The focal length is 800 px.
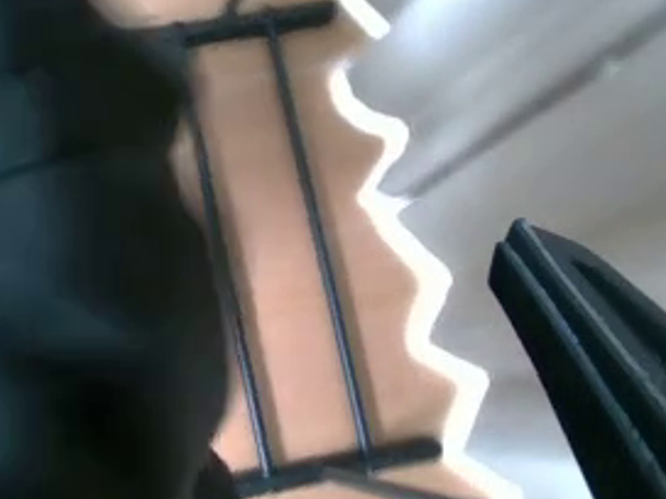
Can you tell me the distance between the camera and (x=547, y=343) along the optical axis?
17.6 cm

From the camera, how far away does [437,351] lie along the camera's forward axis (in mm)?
1425

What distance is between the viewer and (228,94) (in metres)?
1.415

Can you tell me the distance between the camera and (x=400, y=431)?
1.377 m

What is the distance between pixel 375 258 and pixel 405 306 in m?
0.099

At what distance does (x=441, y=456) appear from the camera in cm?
138.5

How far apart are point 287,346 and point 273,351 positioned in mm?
27

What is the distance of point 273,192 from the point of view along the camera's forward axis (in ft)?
4.619

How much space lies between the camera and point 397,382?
1.392 meters

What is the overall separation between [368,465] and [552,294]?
1.209m

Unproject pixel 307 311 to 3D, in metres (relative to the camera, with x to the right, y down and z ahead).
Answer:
(-0.049, 0.109, 1.377)

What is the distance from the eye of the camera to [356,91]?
1.475 m

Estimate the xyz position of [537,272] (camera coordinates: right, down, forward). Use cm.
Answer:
(4.3, 0.5, 18.4)

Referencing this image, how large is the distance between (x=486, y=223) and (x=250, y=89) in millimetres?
479

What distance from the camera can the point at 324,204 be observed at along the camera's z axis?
142.5cm

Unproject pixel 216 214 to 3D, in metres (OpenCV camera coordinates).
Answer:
(-0.203, -0.060, 1.355)
